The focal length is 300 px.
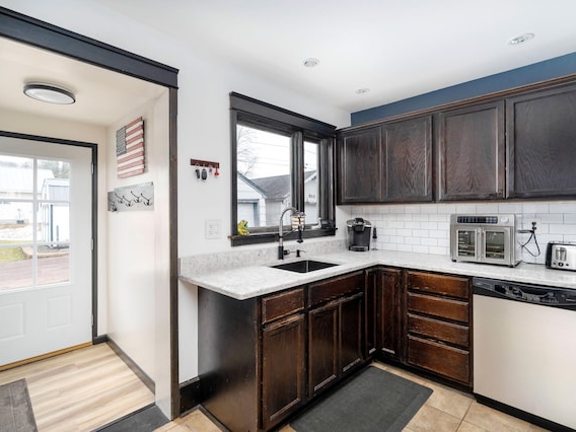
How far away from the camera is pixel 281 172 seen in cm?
313

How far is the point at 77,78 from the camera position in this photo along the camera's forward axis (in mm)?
2000

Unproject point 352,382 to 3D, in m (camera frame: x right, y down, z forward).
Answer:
(0.53, 1.38, 2.54)

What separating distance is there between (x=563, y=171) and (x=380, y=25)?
1.69 meters

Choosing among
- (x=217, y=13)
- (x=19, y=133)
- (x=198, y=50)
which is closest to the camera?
(x=217, y=13)

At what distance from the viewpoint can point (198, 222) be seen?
2263 millimetres

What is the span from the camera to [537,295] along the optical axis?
2.05 meters

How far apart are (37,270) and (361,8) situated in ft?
11.7

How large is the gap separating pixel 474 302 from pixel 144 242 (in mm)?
2628

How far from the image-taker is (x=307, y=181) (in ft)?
11.3

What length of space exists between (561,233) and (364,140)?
1.88 metres

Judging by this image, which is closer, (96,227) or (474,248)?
(474,248)

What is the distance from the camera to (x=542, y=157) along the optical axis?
233cm

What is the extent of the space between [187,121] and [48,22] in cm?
88

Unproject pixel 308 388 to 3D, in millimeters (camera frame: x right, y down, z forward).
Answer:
(142, 1208, 2129)

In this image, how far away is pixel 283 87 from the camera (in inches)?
116

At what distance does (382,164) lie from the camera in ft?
10.5

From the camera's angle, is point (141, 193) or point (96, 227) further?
point (96, 227)

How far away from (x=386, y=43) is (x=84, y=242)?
3.41 metres

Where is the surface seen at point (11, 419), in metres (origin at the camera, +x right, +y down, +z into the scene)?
(-1.93, 1.42, 2.08)

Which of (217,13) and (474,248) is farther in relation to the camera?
(474,248)

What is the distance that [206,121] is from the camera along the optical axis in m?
2.32

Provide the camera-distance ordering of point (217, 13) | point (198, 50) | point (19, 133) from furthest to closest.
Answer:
point (19, 133) → point (198, 50) → point (217, 13)
